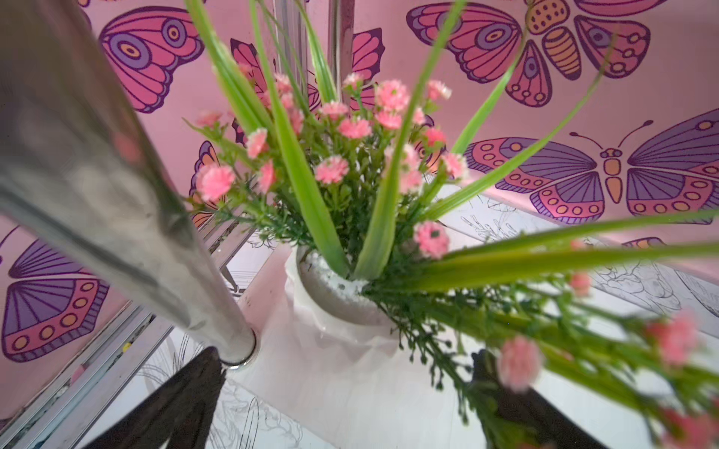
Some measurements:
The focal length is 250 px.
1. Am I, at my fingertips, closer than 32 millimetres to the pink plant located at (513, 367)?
no
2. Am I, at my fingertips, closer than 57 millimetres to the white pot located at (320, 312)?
yes
